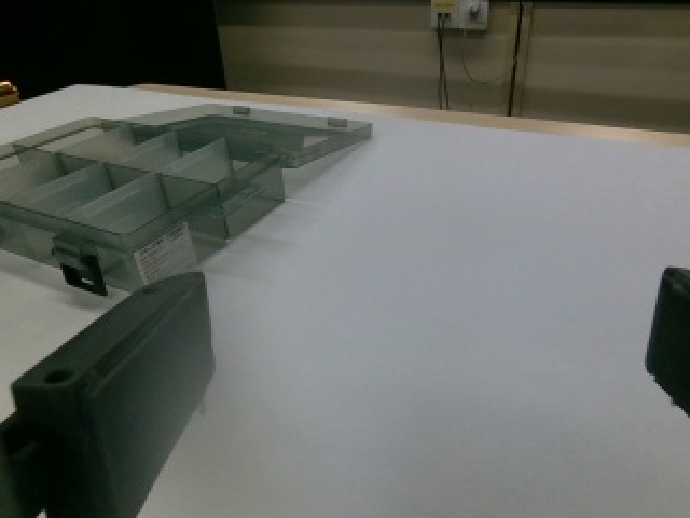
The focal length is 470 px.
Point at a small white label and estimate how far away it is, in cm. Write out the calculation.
Position in the image: (167, 257)
Edge pixels: (136, 264), (191, 244)
Span in pixels = sqrt((191 - 136)^2 + (264 - 244)^2) = 59 px
Actual span ≈ 3.2 cm
Distance = focal length * actual span / span in pixels = 470 * 3.2 / 59 = 25.5 cm
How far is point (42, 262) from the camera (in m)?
0.275
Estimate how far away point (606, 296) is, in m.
0.238
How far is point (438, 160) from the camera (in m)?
0.387
